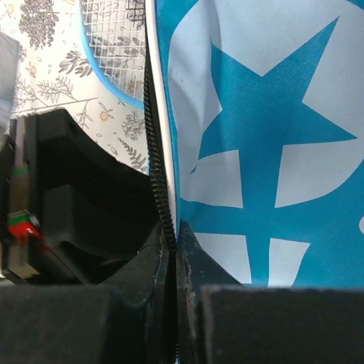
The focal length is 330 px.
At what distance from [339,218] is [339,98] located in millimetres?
74

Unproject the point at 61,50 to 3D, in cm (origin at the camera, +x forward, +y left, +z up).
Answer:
(31.9, 11.9, 12.8)

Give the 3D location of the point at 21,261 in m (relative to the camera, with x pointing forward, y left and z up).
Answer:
(0.116, 0.058, -0.029)

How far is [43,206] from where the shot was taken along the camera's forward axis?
0.122 m

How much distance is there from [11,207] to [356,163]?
0.188 metres

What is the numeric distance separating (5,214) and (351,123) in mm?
187

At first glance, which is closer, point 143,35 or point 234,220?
point 234,220

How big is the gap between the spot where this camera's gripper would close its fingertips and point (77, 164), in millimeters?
52

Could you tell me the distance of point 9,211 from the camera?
0.121m

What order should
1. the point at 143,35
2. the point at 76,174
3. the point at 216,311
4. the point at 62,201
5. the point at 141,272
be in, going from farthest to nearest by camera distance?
1. the point at 143,35
2. the point at 76,174
3. the point at 62,201
4. the point at 141,272
5. the point at 216,311

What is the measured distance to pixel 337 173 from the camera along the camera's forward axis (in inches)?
7.98

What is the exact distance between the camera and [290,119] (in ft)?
0.649

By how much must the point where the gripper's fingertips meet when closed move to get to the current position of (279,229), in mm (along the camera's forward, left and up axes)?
(65, -67, -11)

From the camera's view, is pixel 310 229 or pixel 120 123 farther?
pixel 120 123

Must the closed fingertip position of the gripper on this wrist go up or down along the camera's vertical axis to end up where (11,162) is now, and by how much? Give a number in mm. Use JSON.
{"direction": "up", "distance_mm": 28}

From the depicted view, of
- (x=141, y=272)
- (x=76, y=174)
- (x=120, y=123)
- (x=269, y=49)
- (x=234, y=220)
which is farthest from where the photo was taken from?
(x=120, y=123)

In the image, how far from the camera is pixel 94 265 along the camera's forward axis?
13.1cm

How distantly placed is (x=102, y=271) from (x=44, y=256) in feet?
0.082

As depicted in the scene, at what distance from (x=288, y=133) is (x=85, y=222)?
0.442 ft

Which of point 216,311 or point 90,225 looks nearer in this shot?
point 216,311

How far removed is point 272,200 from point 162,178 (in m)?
0.117

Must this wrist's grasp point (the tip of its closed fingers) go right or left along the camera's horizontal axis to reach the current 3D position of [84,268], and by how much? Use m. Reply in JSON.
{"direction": "left", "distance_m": 0.035}

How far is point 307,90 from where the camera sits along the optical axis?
193 millimetres

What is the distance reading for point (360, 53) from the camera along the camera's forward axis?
0.603 feet

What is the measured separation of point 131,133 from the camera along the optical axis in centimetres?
29.3

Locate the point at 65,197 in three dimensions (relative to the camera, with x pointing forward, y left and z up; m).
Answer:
(0.120, 0.043, -0.006)

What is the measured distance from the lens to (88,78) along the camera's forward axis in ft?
1.009
